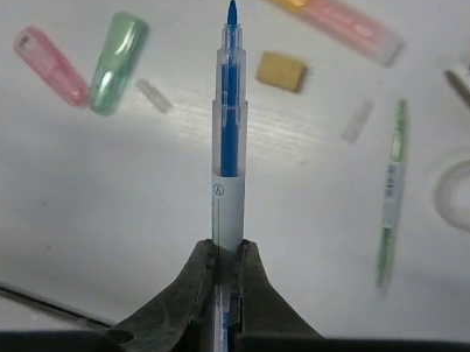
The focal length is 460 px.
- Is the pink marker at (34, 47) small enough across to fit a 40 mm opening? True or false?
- True.
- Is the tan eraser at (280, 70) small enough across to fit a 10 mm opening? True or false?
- False.
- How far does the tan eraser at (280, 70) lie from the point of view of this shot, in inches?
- Around 13.4 in.
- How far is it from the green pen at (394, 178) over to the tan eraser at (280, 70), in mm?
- Approximately 116 mm.
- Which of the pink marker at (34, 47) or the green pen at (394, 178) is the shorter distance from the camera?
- The green pen is nearer the lens.
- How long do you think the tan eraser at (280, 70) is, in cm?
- Somewhere around 3.5 cm.
